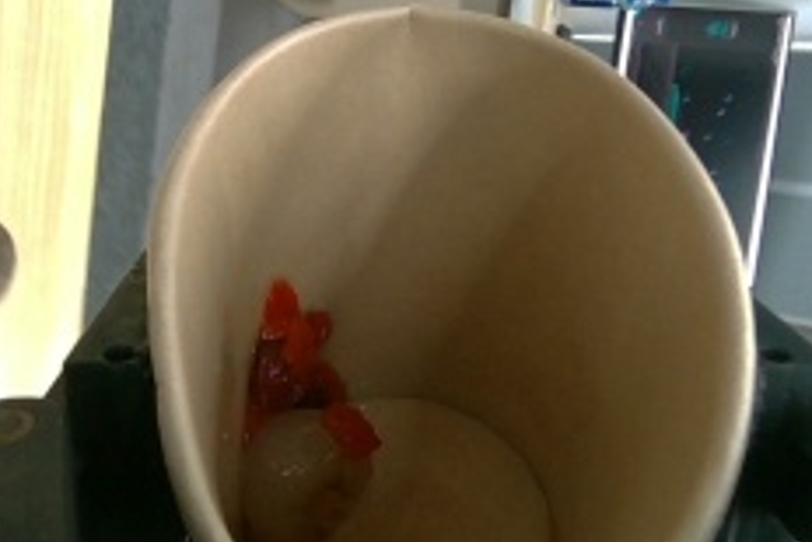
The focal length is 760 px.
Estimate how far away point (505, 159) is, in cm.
10.9
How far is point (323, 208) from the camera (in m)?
0.114
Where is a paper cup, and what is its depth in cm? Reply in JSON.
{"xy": [425, 166], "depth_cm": 11.5}
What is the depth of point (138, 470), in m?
0.077
